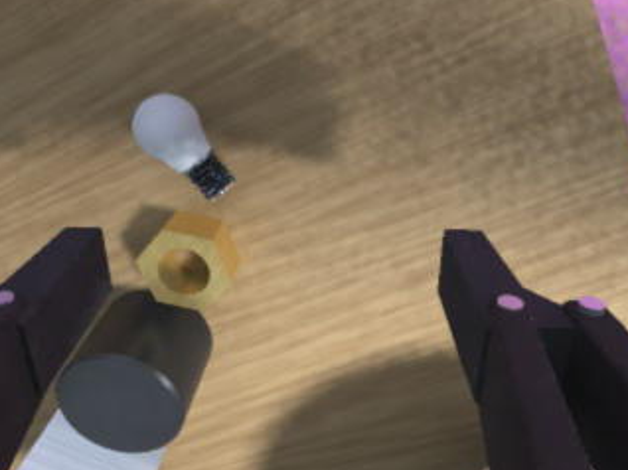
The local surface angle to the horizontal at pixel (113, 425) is 0 deg.
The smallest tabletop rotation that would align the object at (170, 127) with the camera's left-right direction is 53 deg.
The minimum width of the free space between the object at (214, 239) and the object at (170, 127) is 0.5 inches.
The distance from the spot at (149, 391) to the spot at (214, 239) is 2.3 inches.
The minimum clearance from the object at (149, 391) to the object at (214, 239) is 0.3 inches.
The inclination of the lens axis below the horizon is 61 deg.
